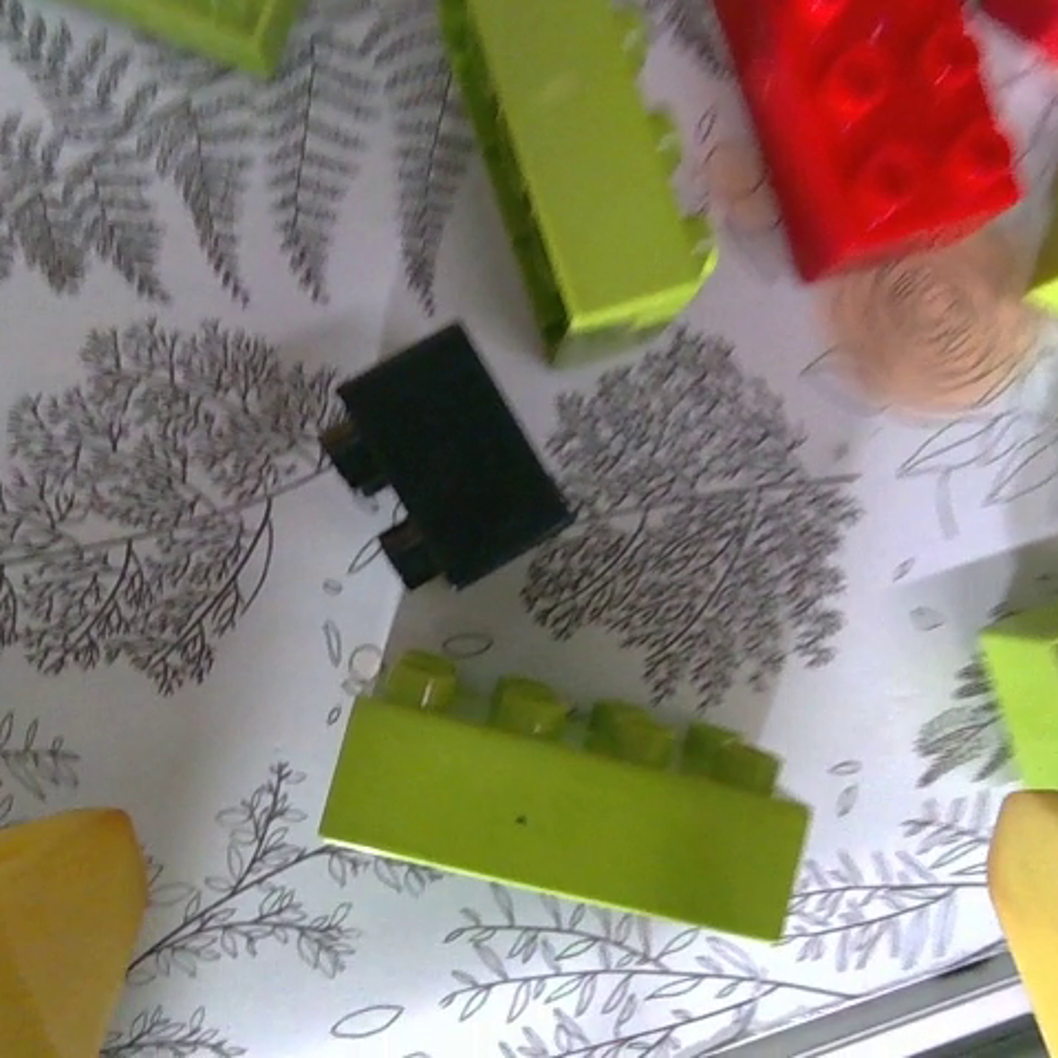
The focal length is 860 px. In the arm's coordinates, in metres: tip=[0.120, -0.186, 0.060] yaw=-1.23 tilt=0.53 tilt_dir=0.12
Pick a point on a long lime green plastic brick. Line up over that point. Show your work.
Long lime green plastic brick: at (631, 814)
Where the gripper would land: (543, 800)
Offset right in the picture ≈ 0.012 m
Offset up in the picture ≈ -0.003 m
Picture right, in the arm's axes = (cos(yaw), sin(yaw)) = (cos(-1.23), sin(-1.23)) = (0.334, -0.942)
Picture up, in the arm's axes = (-sin(yaw), cos(yaw)) = (0.942, 0.334)
Move = offset right × picture right + offset up × picture up = 0.012 × (0.334, -0.942) + (-0.003) × (0.942, 0.334) = (0.001, -0.012) m
New position = tip + move = (0.120, -0.186) + (0.001, -0.012) = (0.121, -0.198) m
Distance to move = √(0.001² + (-0.012)²) = 0.012 m
Lined up already (within 0.02 m)? 0.012 < 0.02, so yes
